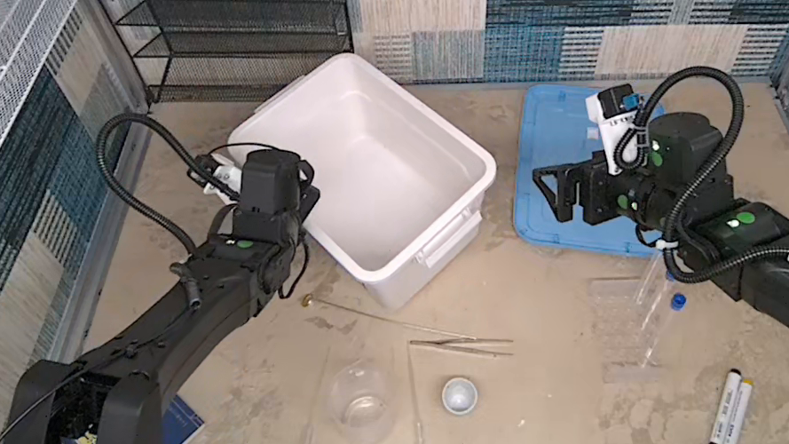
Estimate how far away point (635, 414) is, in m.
0.861
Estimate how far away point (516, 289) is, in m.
0.960
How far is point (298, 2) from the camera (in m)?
1.138
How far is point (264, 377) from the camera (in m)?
0.887
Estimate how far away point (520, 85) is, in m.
1.277
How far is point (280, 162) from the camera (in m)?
0.702
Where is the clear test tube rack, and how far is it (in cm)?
(633, 344), 90.9 cm
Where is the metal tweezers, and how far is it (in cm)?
(467, 344), 91.8 cm
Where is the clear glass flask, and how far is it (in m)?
(364, 400), 0.885 m
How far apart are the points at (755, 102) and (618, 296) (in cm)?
52.4
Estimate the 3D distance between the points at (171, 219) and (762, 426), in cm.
75.9
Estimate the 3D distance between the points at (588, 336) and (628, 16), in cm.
57.0
